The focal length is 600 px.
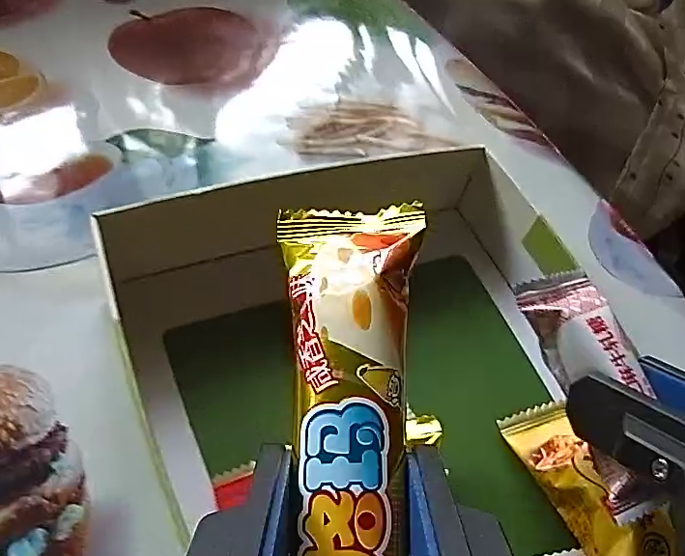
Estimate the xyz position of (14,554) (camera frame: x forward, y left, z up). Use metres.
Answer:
(0.137, 0.094, -0.077)

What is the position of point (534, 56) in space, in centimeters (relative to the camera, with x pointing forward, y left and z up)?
(52.6, -18.4, 21.6)

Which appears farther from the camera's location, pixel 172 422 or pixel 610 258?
pixel 610 258

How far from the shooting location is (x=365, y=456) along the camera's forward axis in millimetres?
109

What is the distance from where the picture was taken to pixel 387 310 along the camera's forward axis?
0.126 meters

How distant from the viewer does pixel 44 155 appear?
0.749 ft

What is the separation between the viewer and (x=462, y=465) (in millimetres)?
180

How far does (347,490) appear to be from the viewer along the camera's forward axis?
0.106m

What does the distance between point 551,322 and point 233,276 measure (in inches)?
4.18

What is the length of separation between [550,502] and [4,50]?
0.335 metres

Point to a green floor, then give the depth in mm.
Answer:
(235, 375), 184 mm

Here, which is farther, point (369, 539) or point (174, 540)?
point (174, 540)

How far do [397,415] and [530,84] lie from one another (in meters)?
0.502

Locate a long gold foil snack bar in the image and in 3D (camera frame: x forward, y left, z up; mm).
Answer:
(347, 477), at (107, -1, -37)

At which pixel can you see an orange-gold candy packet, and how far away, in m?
(593, 506), 0.156 m

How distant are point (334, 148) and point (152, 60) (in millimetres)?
110

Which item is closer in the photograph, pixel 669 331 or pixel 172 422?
pixel 172 422

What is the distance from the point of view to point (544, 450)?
0.178m

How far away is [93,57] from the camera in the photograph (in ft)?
0.906

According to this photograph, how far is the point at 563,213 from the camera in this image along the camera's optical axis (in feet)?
0.867
